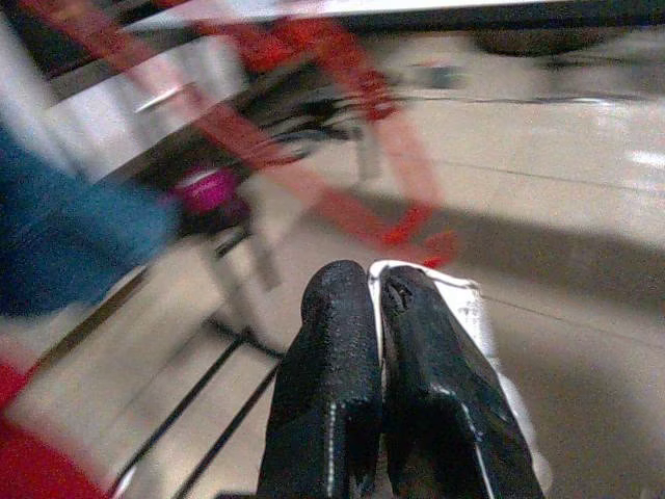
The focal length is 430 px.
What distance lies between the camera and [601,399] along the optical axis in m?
0.84

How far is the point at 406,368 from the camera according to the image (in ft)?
0.21

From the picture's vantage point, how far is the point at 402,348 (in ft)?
0.22

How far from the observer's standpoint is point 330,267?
8.7 cm

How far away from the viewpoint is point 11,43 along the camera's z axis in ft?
3.01

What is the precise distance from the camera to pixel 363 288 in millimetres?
81

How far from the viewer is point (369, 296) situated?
8.1cm

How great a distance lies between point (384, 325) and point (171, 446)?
976 millimetres

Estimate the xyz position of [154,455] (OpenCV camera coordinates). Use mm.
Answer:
(-388, 434, 886)

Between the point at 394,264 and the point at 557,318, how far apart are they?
100.3 centimetres

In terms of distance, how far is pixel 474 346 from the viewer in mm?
72

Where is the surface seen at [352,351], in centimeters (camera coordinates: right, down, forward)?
(0.2, 1.6, 6.5)

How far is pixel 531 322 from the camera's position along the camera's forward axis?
95.7 centimetres

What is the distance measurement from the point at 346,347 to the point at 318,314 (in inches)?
0.40

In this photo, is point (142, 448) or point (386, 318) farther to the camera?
point (142, 448)

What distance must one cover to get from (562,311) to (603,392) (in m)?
0.19

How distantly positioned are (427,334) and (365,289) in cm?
1.8

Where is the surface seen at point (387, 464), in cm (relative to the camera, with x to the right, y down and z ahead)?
(0.8, 3.5, 6.9)

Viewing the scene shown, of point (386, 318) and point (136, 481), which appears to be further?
point (136, 481)
